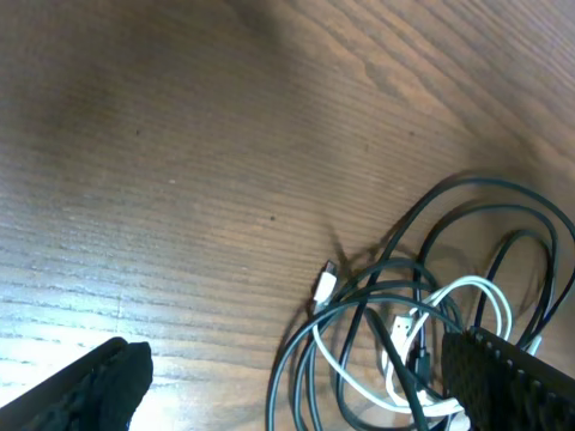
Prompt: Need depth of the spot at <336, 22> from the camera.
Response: From the lens, the spot at <336, 22> is about 215mm away.

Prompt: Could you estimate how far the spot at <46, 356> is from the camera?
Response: In camera coordinates, the spot at <46, 356> has a depth of 165mm.

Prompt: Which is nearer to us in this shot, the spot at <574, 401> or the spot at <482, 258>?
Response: Comparing the spot at <574, 401> with the spot at <482, 258>, the nearer to the camera is the spot at <574, 401>.

